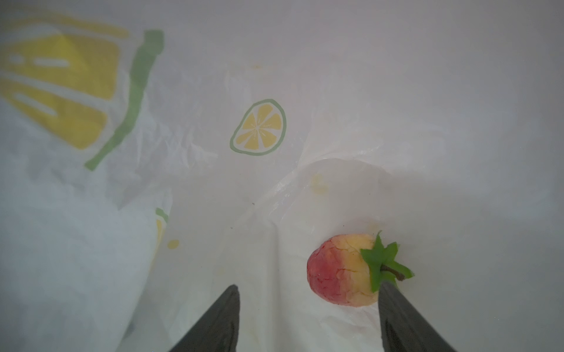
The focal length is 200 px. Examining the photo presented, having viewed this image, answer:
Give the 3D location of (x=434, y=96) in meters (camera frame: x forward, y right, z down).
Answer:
(0.189, 0.138, -0.072)

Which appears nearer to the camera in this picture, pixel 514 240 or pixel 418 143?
pixel 514 240

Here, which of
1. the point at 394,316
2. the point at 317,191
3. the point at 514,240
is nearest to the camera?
the point at 394,316

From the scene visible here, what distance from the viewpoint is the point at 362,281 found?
0.14 metres

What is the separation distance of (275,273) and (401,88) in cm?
23.1

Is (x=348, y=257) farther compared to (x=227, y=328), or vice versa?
(x=348, y=257)

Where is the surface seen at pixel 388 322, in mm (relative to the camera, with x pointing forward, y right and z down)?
(84, 41, 58)

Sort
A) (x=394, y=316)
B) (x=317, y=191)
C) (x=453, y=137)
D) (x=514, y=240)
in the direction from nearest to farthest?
(x=394, y=316)
(x=514, y=240)
(x=453, y=137)
(x=317, y=191)

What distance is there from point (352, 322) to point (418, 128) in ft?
0.57

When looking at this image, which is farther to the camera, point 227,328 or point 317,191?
point 317,191

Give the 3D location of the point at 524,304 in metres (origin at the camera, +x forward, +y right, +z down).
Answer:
(0.115, 0.136, 0.070)

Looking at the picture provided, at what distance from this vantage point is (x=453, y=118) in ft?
0.58

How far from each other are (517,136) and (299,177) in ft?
0.63

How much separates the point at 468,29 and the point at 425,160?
5.13 inches

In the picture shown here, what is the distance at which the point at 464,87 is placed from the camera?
0.586 ft

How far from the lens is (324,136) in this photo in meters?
0.25

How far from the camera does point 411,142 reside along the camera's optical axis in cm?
18.8

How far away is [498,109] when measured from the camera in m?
0.16

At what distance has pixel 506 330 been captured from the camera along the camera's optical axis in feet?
0.38

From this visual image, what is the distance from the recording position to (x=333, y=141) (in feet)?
0.79

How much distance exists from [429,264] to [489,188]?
0.07 meters

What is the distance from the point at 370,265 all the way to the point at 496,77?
18.4 centimetres

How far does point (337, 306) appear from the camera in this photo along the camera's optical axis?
174 millimetres
